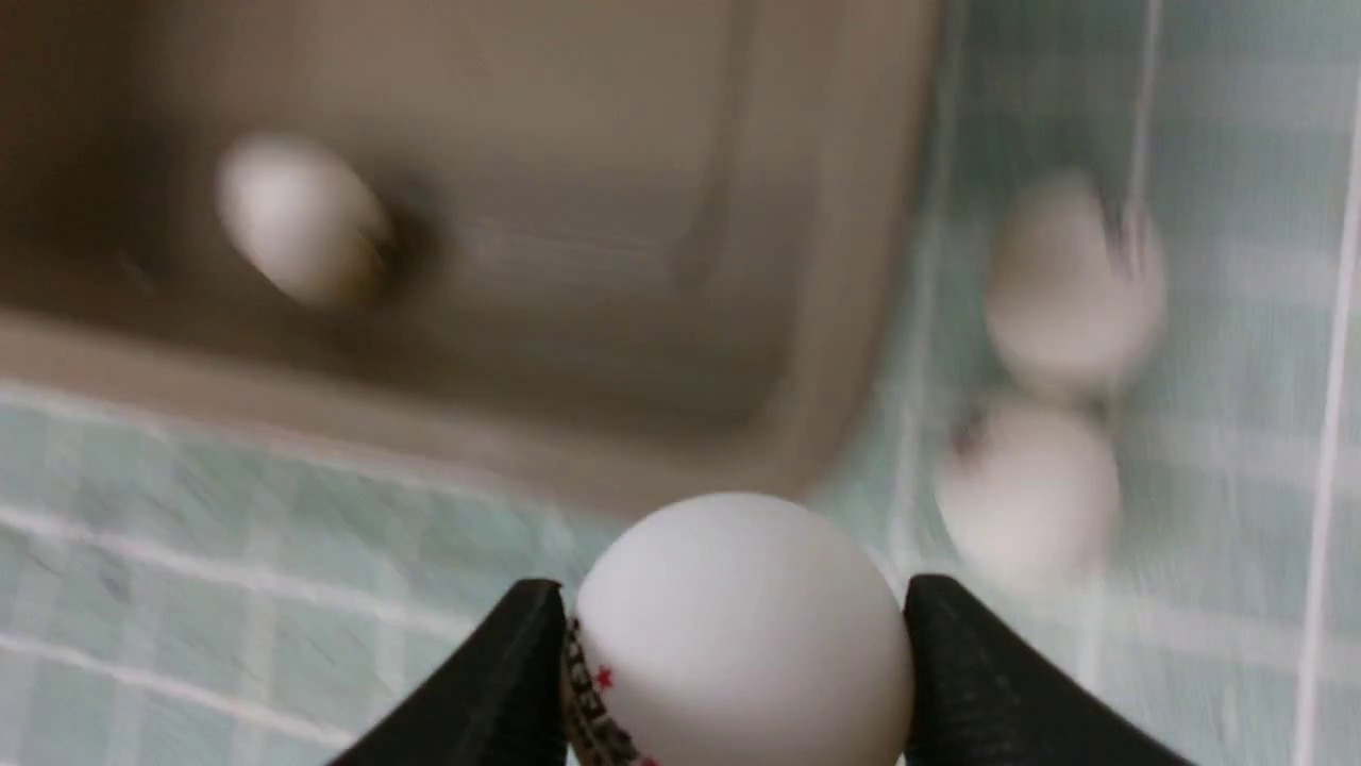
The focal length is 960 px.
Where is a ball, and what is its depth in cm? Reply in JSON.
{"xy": [739, 652], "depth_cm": 9.0}
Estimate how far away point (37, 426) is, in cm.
31.2
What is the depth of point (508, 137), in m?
0.262
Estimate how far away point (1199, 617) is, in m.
0.215
